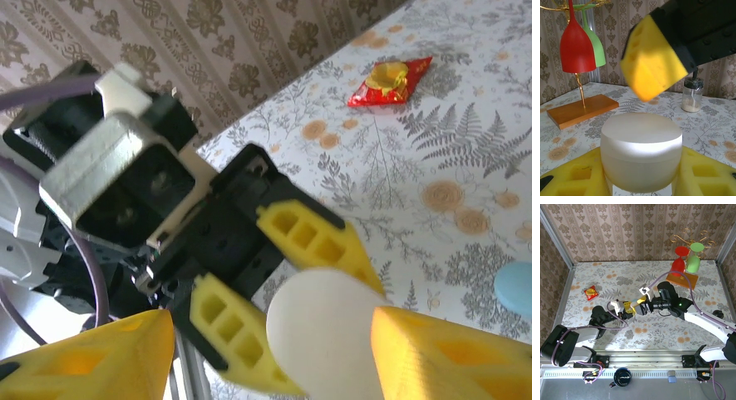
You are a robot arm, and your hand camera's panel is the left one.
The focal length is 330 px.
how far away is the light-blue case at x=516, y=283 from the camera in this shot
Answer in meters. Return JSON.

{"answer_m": 0.253}

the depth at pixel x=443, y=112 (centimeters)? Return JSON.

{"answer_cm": 40.7}

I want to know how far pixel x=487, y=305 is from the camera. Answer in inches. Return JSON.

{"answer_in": 10.8}

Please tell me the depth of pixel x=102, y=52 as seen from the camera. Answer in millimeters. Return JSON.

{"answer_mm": 529}

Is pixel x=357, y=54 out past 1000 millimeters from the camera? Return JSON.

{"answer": false}

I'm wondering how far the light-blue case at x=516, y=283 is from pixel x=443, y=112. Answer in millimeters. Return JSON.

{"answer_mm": 235}

